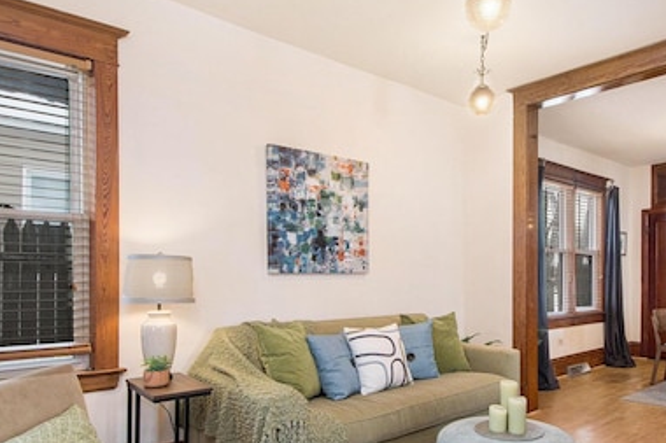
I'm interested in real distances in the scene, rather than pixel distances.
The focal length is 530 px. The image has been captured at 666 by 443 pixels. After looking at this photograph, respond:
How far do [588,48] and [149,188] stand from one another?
3013mm

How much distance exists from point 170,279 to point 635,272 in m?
6.46

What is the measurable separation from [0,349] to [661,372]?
249 inches

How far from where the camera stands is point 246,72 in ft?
11.8

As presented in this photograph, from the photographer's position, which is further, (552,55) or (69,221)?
(552,55)

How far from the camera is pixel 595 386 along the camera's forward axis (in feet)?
16.5

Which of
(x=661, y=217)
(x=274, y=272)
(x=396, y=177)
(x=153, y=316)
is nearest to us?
(x=153, y=316)

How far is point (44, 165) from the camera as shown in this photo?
297 centimetres

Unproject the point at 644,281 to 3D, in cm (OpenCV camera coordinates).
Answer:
(429, 81, 670)

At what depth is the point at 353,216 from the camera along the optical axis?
3.98 m

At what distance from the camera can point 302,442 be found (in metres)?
2.37

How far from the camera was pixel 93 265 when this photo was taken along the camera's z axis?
9.72 feet

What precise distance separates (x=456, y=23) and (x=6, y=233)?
2.75 m

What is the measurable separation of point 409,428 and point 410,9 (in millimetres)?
2439

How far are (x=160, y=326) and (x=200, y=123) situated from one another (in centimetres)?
127

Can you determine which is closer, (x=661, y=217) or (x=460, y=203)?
(x=460, y=203)

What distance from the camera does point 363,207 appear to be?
405cm

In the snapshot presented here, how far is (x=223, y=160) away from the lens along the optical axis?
3.45 meters

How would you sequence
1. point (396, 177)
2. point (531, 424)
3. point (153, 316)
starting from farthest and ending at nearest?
point (396, 177), point (153, 316), point (531, 424)

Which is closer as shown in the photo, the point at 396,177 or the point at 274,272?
the point at 274,272

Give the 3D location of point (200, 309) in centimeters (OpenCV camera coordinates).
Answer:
(-78, 54, 329)

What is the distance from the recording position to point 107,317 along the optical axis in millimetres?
2967

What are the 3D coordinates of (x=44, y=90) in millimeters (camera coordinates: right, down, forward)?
(-1457, -662, 3017)
